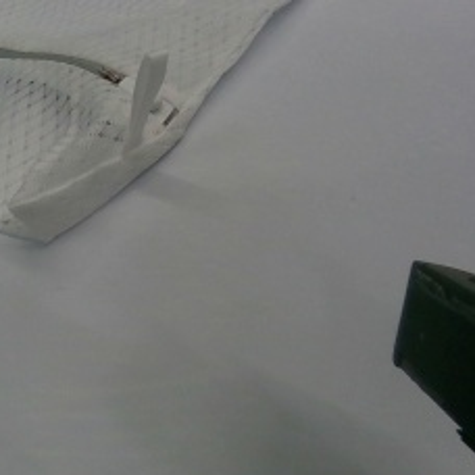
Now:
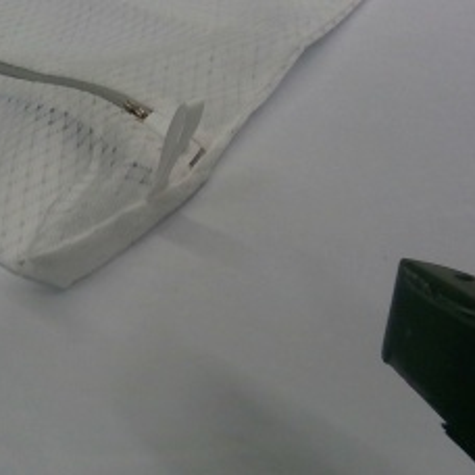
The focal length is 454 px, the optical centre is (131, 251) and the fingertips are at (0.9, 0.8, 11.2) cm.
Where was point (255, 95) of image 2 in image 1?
[226, 57]
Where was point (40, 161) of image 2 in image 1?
[22, 129]
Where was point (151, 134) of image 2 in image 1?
[125, 96]
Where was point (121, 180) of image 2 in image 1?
[96, 137]
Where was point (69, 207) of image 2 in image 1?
[49, 166]
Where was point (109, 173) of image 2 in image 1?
[85, 133]
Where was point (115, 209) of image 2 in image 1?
[92, 164]
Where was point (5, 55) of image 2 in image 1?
out of view
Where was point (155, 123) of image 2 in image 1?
[128, 87]
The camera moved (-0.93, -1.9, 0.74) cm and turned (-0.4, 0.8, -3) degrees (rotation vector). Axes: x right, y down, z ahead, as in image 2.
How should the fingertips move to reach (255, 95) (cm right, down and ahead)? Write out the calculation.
Same point in image 1: (226, 57)
Lens distortion: small
With the camera's turn undone = (226, 57) rotated by (0.4, -0.8, 3) degrees = (230, 59)
Disparity in y = 59 − 95 = -36 px
Pixels from centre = 59 − 251 = -192 px
Depth = (focal length × move down − pixels from centre × move ahead) ÷ disparity = (454 × (-1.9) − (-192) × 0.74) ÷ (-36) = (-862.6 − (-142.08)) ÷ (-36) = -720.52 ÷ (-36) = 20.0 cm
Right of the camera = (x − centre x) × depth ÷ focal length = (255 − 131) × 20.0 ÷ 454 = 5.5 cm
Down from the camera = (y − centre y) × depth ÷ focal length = (95 − 251) × 20.0 ÷ 454 = -6.9 cm
Offset = (right, down, depth) − fingertips = (5.5, -6.9, 20.0) − (0.9, 0.8, 11.2) = (4.6, -7.7, 8.8) cm
Between the fingers? no
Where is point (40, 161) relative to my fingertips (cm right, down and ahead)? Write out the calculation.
Same point in image 1: (22, 129)
Lens distortion: small
With the camera's turn undone = (22, 129) rotated by (0.4, -0.8, 3) degrees = (22, 119)
Disparity in y = 119 − 161 = -42 px
Pixels from centre = 119 − 251 = -132 px
Depth = (focal length × move down − pixels from centre × move ahead) ÷ disparity = (454 × (-1.9) − (-132) × 0.74) ÷ (-42) = (-862.6 − (-97.68)) ÷ (-42) = -764.92 ÷ (-42) = 18.2 cm
Right of the camera = (x − centre x) × depth ÷ focal length = (40 − 131) × 18.2 ÷ 454 = -3.6 cm
Down from the camera = (y − centre y) × depth ÷ focal length = (161 − 251) × 18.2 ÷ 454 = -3.6 cm
Offset = (right, down, depth) − fingertips = (-3.6, -3.6, 18.2) − (0.9, 0.8, 11.2) = (-4.5, -4.4, 7.0) cm
Between the fingers? no
